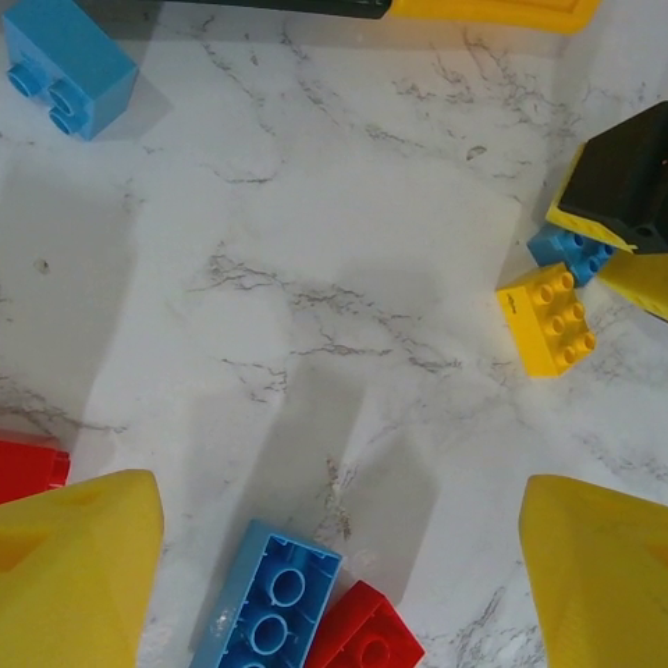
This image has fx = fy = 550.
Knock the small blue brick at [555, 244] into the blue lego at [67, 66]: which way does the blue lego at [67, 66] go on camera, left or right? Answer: left
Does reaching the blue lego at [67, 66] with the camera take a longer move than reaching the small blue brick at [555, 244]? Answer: no
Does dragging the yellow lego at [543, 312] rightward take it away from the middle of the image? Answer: yes
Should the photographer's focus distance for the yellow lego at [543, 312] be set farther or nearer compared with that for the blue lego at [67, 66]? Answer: farther
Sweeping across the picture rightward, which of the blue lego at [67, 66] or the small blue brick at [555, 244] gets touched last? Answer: the small blue brick
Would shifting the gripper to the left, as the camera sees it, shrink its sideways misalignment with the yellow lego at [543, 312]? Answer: no
